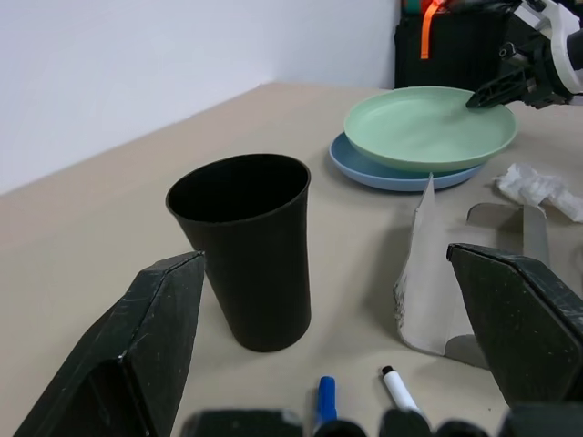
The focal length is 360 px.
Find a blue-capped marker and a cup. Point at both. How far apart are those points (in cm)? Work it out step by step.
Blue-capped marker: at (326, 405), depth: about 18.4 cm
Cup: at (213, 200), depth: about 22.3 cm
Difference across the image: about 12.7 cm
Depth difference = 22.3 - 18.4 = 3.9 cm
Total distance = sqrt(difference across the image^2 + depth difference^2) = sqrt(12.7^2 + 3.9^2) = 13.3 cm
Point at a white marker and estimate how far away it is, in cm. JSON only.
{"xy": [395, 386], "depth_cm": 19.4}
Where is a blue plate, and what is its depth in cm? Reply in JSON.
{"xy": [359, 167], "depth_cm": 40.8}
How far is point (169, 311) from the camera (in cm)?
7.4
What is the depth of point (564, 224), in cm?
30.6
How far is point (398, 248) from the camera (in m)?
0.30
